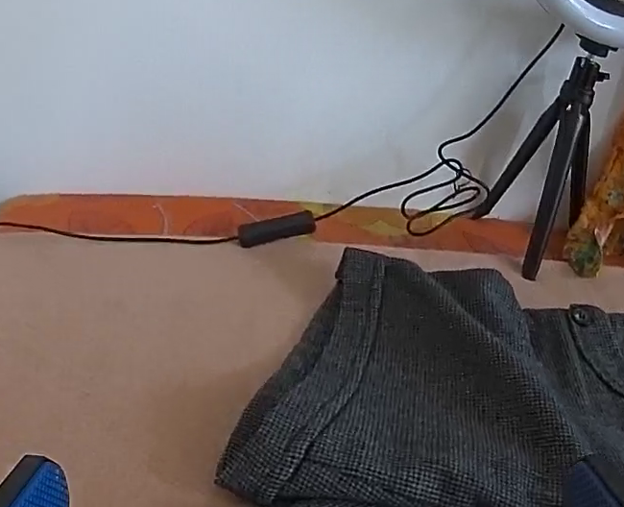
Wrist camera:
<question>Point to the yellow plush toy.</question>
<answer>I don't see a yellow plush toy.</answer>
